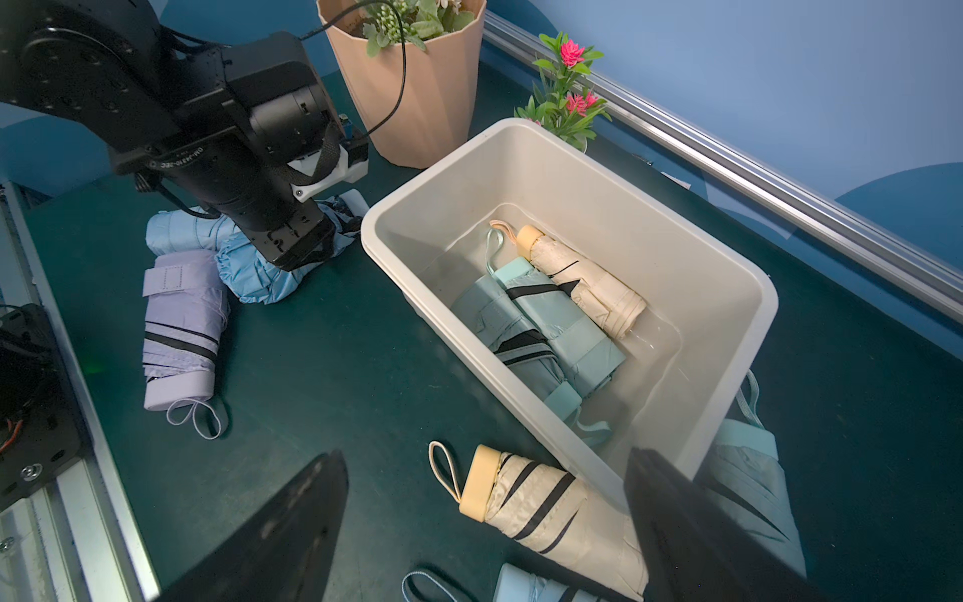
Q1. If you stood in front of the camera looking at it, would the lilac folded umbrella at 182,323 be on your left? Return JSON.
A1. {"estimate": "no"}

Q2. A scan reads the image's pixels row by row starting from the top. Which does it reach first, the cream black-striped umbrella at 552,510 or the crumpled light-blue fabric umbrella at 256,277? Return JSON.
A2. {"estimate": "the crumpled light-blue fabric umbrella"}

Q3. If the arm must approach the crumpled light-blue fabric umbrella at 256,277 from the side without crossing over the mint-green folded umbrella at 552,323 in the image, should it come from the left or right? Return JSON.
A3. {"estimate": "left"}

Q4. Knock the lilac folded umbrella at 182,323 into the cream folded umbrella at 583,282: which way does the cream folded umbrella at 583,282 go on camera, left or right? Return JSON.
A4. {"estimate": "right"}

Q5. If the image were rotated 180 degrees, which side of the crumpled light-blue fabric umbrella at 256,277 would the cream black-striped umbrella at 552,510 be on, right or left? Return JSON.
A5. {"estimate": "left"}

